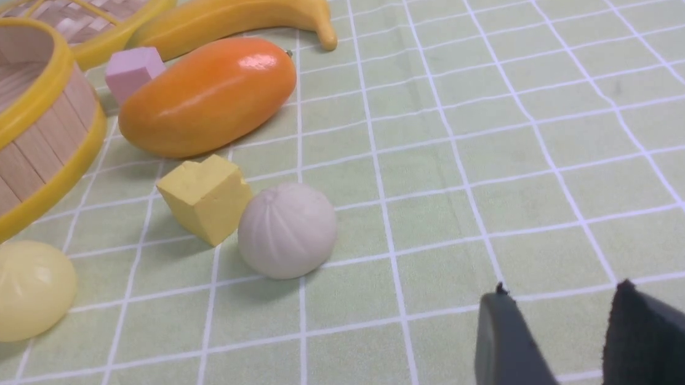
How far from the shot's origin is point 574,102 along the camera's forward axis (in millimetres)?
351

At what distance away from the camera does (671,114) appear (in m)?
0.327

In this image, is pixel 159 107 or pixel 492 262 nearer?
pixel 492 262

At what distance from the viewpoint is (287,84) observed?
0.383 metres

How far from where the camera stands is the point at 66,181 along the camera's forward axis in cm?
38.3

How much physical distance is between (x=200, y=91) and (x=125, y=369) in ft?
0.575

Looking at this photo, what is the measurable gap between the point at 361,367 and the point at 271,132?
195mm

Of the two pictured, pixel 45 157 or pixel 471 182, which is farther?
pixel 45 157

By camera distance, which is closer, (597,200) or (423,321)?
(423,321)

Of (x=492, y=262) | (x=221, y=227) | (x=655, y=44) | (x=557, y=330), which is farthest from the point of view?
(x=655, y=44)

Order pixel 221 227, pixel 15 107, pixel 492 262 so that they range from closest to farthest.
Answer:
pixel 492 262
pixel 221 227
pixel 15 107

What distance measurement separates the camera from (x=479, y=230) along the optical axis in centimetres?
29.1

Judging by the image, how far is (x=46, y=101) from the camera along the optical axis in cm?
36.2

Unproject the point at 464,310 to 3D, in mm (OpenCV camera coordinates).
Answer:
(56, 55, 258)

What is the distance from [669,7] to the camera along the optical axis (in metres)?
0.407

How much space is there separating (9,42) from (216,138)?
0.226 metres

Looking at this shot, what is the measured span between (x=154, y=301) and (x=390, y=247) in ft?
0.423

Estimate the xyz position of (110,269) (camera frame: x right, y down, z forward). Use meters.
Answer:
(-0.133, 0.044, 0.320)

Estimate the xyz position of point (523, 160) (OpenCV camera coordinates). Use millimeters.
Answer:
(104, -18, 322)

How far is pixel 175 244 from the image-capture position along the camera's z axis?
1.070ft

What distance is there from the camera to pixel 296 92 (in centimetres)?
42.3

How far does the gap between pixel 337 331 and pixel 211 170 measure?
0.383ft

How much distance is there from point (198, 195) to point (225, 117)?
0.271 feet
